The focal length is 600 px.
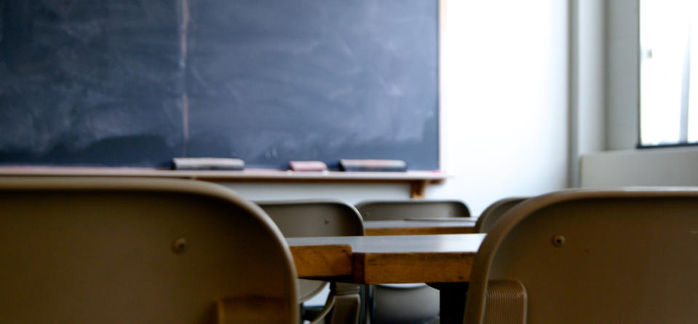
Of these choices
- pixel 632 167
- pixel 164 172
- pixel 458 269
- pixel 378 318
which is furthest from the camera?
pixel 632 167

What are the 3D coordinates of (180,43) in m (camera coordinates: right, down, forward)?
(-1.03, -0.72, 3.67)

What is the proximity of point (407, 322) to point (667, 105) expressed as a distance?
2.52m

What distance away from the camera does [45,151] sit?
335cm

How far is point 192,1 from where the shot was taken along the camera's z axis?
12.2 ft

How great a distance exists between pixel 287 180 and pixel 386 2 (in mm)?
1429

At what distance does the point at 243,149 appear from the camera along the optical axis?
3738 millimetres

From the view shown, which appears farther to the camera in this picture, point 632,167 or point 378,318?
point 632,167

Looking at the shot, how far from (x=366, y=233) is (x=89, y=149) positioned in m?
2.36

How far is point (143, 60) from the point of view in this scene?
3.59m

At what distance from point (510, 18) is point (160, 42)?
2.58m

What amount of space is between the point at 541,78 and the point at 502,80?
0.36 meters

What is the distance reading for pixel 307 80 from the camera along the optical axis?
155 inches

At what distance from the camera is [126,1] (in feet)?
11.8

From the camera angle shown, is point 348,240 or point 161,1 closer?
point 348,240

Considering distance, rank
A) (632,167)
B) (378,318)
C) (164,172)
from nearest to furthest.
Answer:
(378,318), (164,172), (632,167)

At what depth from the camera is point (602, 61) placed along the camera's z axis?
15.5 feet

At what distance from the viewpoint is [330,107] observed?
3957mm

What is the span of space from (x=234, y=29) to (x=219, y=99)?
1.53 feet

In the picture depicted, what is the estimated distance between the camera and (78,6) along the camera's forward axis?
352 centimetres

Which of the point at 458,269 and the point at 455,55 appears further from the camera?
the point at 455,55

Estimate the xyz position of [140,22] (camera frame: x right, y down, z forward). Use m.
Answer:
(-1.25, -0.83, 3.61)

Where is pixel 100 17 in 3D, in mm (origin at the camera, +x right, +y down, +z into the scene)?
(-1470, -856, 3551)
